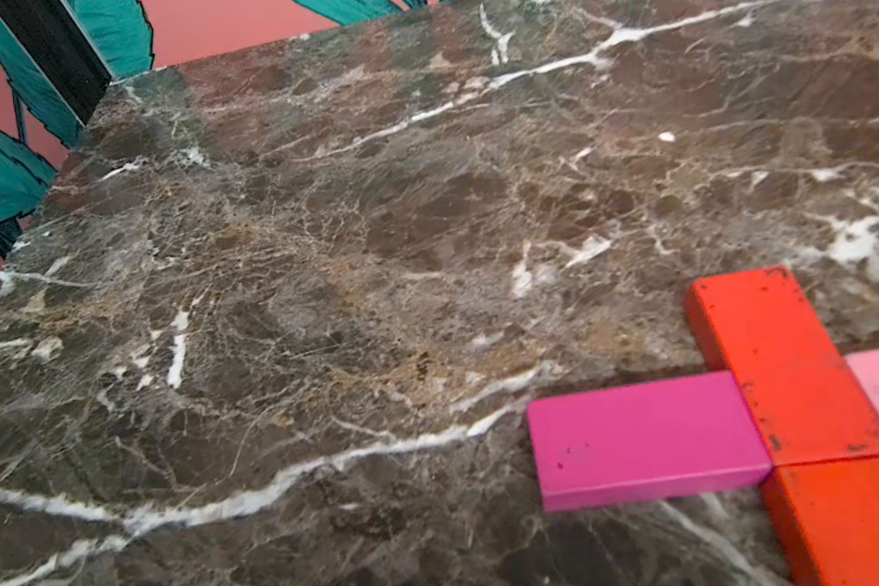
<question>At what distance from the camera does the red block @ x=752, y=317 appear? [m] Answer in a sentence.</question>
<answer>Seen from the camera, the red block @ x=752, y=317 lies at a depth of 0.164 meters.</answer>
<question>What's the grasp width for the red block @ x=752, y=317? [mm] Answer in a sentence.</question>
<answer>The true width of the red block @ x=752, y=317 is 32 millimeters.</answer>
